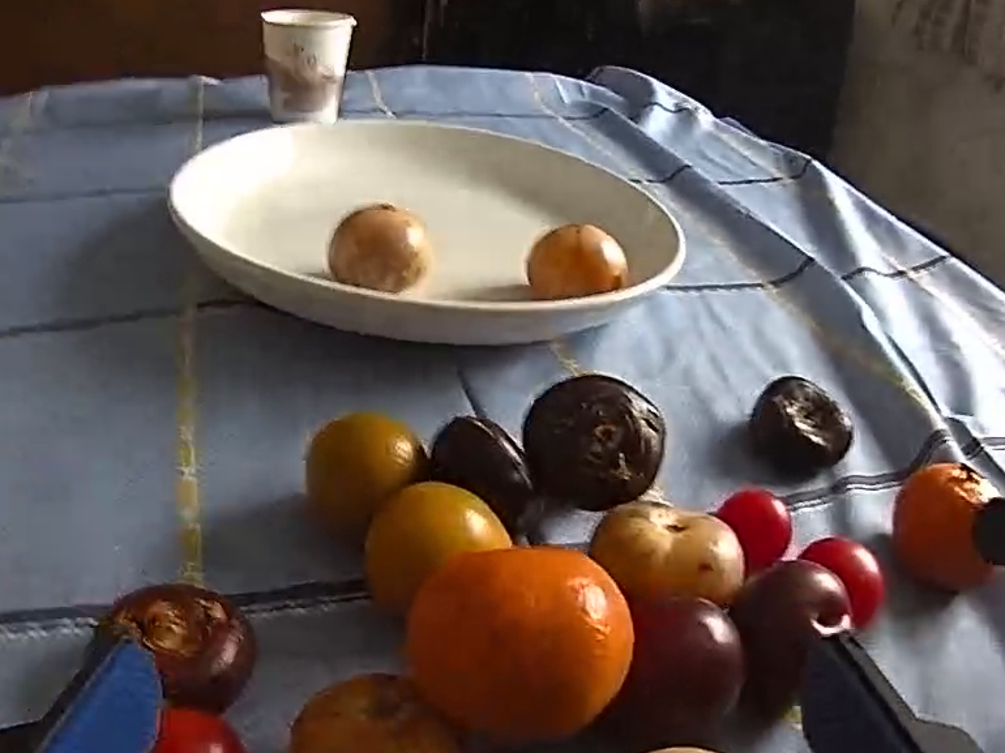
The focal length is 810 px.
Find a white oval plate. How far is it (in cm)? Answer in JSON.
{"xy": [282, 178], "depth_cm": 43.0}
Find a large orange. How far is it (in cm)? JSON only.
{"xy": [520, 641], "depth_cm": 15.1}
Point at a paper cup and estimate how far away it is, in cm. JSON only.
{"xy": [304, 67], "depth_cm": 55.5}
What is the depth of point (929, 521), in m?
0.24
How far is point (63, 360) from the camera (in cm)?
29.5
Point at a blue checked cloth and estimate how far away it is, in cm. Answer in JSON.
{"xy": [73, 295], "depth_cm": 33.6}
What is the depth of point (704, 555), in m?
0.21
